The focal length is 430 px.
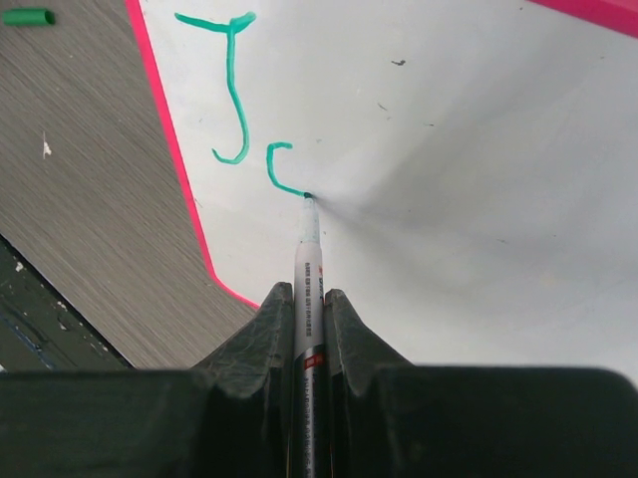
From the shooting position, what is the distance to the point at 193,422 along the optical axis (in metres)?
0.040

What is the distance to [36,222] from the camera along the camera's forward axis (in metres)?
0.397

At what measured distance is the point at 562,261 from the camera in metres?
0.152

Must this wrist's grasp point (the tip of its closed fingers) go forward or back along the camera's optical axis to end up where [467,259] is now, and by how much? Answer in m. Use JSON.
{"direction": "forward", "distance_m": 0.028}

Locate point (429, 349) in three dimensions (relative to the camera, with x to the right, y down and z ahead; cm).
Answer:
(6.9, 6.9, 26.8)

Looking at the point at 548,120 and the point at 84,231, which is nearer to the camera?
the point at 548,120

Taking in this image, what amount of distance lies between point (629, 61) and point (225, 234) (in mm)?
215

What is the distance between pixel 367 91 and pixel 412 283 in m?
0.111

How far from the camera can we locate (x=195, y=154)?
204mm

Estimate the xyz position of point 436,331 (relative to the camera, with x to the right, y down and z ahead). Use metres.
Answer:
(0.067, 0.052, 0.244)

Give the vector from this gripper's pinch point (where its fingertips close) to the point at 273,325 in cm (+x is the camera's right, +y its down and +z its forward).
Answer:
(-0.8, 0.1, -4.2)

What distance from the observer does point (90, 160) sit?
14.73 inches

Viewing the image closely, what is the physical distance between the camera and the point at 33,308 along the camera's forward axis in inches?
16.17

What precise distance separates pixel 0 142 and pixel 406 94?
0.415m

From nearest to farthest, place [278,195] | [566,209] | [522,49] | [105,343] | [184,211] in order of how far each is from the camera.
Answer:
1. [522,49]
2. [566,209]
3. [278,195]
4. [184,211]
5. [105,343]

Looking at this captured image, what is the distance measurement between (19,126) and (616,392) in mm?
469

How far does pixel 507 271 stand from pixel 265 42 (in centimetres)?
12.3

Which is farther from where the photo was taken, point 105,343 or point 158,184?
point 105,343

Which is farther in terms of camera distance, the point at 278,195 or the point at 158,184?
the point at 158,184

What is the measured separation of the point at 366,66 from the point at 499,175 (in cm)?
5.3

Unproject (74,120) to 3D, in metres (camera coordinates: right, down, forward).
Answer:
(-0.211, -0.102, 0.371)

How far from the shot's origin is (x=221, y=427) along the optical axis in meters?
0.049

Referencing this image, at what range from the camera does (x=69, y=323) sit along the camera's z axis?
40.6cm

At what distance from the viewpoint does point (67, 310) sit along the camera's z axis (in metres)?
0.404

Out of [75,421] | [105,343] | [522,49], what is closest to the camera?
[75,421]

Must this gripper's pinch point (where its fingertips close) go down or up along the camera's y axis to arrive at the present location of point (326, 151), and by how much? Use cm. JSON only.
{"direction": "up", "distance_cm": 5.3}

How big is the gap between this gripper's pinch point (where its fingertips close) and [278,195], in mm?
69
